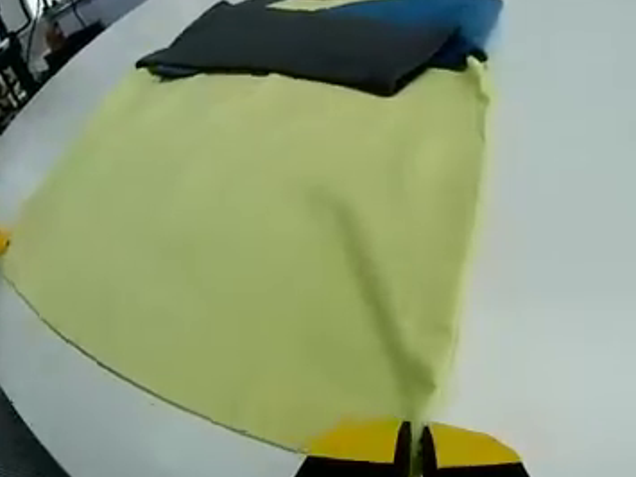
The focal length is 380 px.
Operator: Need the closer of the garment near (275, 232) and the point at (158, 121) to the camera.
Robot: The garment near (275, 232).
Operator: The point at (574, 372) — depth? (in inches)
Robot: 4.2 in.
Operator: Of the point at (129, 375) and the point at (561, 113), which is a longer way from the camera?
Robot: The point at (561, 113).
Operator: The point at (163, 147) or the point at (470, 205): which one is farther away from the camera?
Robot: The point at (163, 147).
